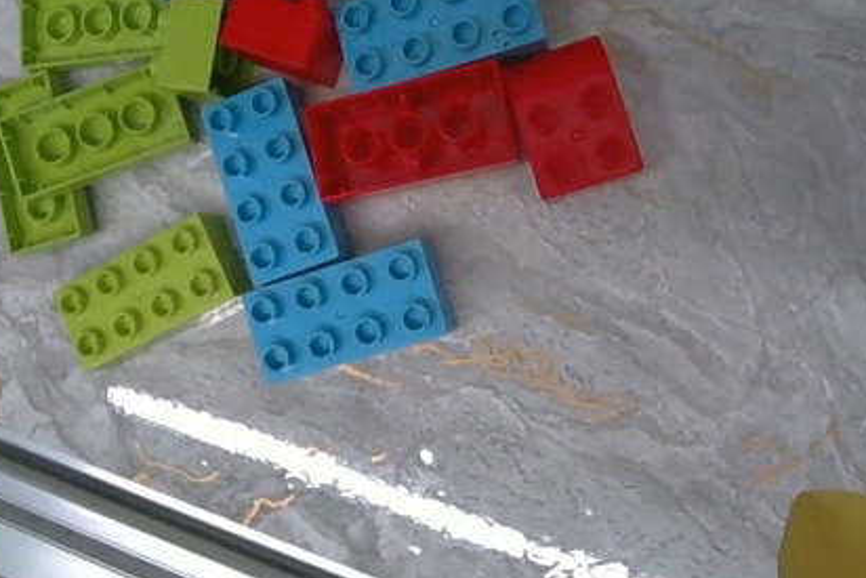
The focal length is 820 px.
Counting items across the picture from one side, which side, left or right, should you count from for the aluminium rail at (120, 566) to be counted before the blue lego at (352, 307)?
left
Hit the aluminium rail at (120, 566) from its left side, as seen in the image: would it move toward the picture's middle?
yes
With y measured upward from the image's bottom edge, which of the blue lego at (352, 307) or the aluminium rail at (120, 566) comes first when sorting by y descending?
the blue lego
